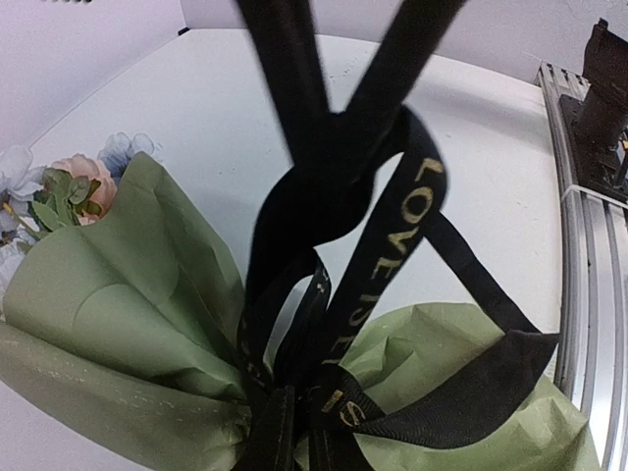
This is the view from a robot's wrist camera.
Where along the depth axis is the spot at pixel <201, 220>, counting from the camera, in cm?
about 20.9 cm
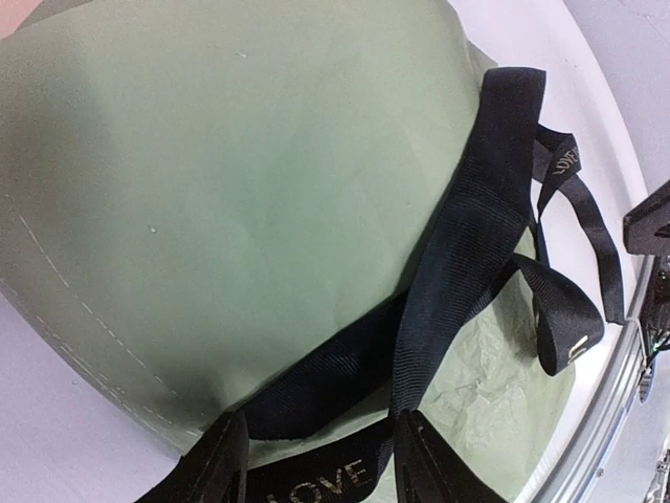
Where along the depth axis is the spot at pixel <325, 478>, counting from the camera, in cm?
about 9.3 cm
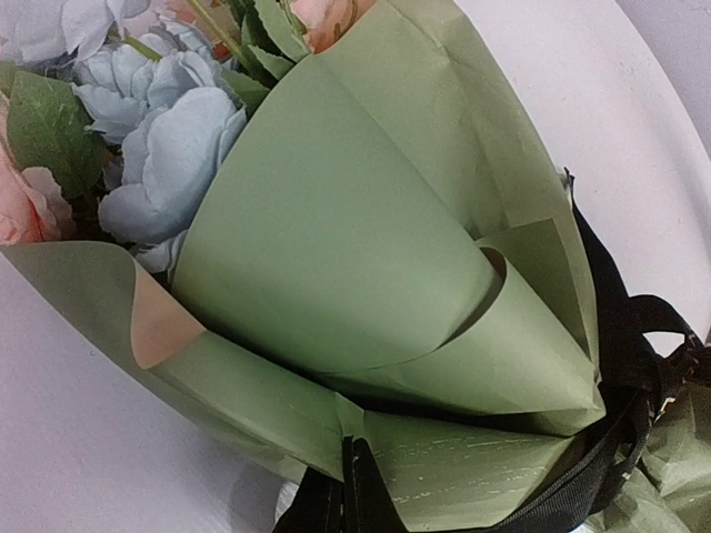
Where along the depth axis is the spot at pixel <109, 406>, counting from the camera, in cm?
about 12.9 cm
